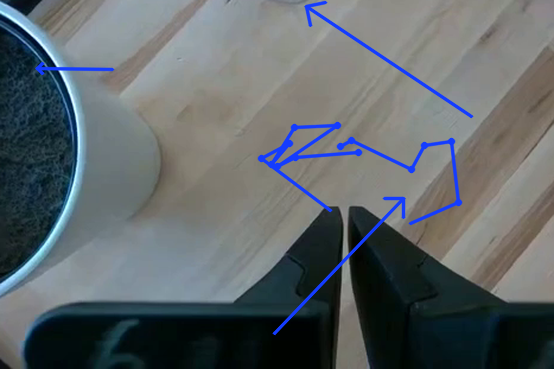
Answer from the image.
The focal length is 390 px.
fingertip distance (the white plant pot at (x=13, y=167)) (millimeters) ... 158
